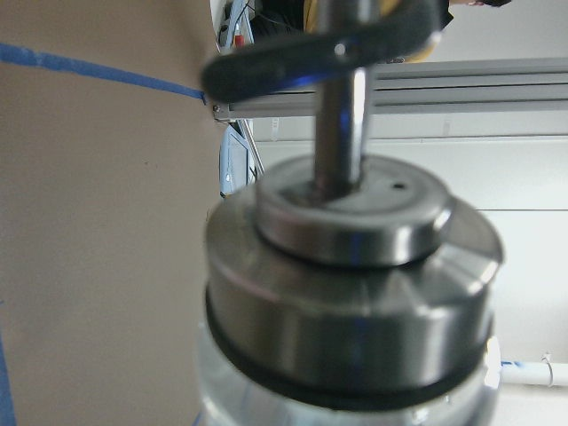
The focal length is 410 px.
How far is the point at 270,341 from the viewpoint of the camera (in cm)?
13.9

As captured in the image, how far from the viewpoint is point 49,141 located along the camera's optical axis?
25.6cm

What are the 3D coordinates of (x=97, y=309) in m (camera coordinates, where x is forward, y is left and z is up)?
(0.306, 0.140, -0.073)

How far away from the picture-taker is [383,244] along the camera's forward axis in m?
0.141

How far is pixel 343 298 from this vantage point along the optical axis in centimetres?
13.2

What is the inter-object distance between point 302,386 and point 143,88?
32.3 cm

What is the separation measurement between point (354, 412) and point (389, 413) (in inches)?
0.55

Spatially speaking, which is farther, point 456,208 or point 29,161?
point 29,161

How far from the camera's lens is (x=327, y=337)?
13.0 centimetres

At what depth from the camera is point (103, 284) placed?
1.029ft

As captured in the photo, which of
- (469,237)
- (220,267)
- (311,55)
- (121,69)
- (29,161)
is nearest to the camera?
(311,55)

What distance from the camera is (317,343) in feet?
0.433

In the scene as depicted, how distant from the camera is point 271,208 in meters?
0.152

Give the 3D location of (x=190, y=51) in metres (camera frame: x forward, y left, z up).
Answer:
(0.488, 0.113, 0.190)

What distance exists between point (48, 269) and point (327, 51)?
22.3 centimetres

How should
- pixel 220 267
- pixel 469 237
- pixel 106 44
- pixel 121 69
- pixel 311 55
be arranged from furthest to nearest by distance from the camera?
pixel 121 69
pixel 106 44
pixel 469 237
pixel 220 267
pixel 311 55

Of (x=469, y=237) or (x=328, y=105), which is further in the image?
(x=469, y=237)

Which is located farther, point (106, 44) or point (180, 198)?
point (180, 198)

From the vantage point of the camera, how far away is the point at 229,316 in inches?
5.85

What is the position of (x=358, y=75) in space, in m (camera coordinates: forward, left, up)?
(0.140, -0.025, 0.046)

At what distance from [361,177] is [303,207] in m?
0.032

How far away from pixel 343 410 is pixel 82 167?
24.2 centimetres

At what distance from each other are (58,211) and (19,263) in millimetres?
43
